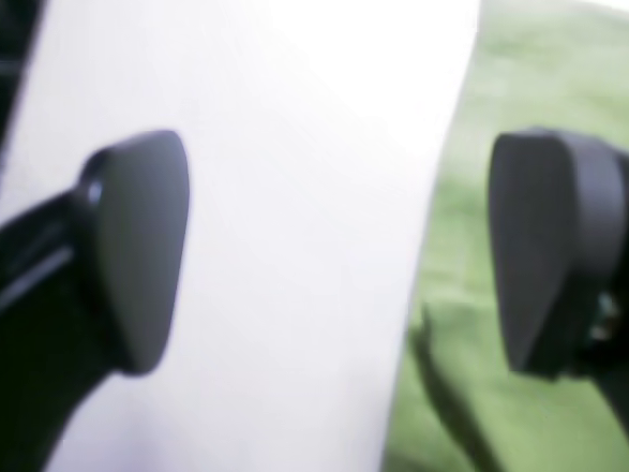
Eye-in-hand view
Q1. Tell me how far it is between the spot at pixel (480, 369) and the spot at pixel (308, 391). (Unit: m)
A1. Around 0.068 m, point to point.

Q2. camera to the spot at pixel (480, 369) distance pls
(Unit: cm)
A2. It's roughly 21.2 cm from the lens.

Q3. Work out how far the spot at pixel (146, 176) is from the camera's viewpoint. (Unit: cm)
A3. 9.4 cm or so.

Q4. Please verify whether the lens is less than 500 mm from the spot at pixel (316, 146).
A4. Yes

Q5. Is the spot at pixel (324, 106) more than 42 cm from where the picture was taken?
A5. No

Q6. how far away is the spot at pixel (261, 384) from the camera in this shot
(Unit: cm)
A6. It's 24.1 cm away.

